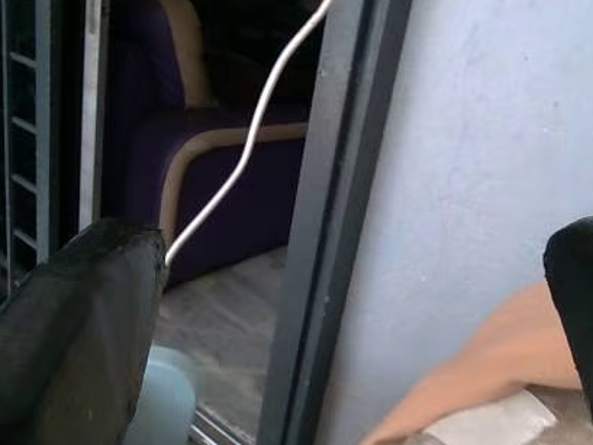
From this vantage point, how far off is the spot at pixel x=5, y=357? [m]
0.062
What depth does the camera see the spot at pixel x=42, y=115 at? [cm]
118.5
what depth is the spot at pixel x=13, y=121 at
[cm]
128.7
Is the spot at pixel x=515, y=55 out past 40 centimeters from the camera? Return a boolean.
true
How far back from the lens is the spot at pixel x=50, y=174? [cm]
123.7
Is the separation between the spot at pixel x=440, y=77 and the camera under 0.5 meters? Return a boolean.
false
